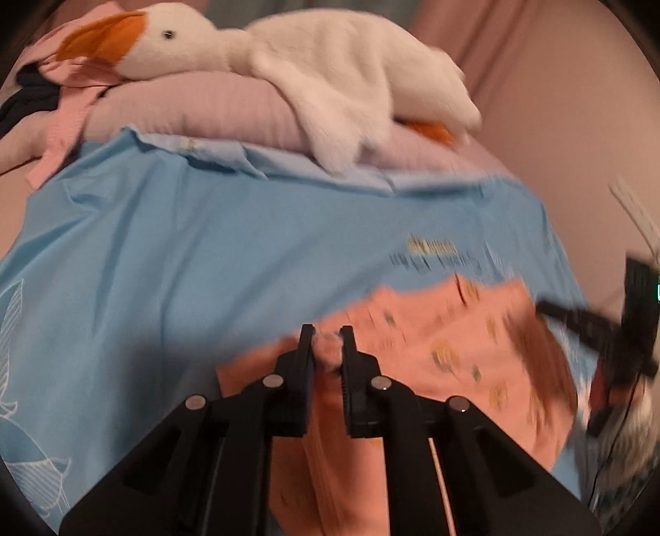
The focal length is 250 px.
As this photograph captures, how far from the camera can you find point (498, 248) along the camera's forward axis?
36.7 centimetres

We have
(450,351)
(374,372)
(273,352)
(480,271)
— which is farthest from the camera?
(480,271)

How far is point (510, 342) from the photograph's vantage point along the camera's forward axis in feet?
0.686

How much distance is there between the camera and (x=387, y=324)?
0.577 ft

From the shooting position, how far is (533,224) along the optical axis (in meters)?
0.504

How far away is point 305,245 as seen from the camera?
0.200m

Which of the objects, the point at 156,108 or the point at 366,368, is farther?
the point at 156,108

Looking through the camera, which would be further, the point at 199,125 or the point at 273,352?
the point at 199,125

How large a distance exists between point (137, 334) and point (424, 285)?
0.758 ft

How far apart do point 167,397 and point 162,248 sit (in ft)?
0.330

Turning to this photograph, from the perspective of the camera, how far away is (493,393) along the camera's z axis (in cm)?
16.1

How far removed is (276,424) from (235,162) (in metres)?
0.235

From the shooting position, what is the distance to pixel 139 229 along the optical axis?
0.147 meters

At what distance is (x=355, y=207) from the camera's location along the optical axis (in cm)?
26.8

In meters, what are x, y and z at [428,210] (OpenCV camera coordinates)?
(0.135, -0.084, 0.326)

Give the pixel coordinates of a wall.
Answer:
[578, 144]

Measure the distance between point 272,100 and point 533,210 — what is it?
2.304ft

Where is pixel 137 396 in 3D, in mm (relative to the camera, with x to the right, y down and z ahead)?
(-99, 65, 89)
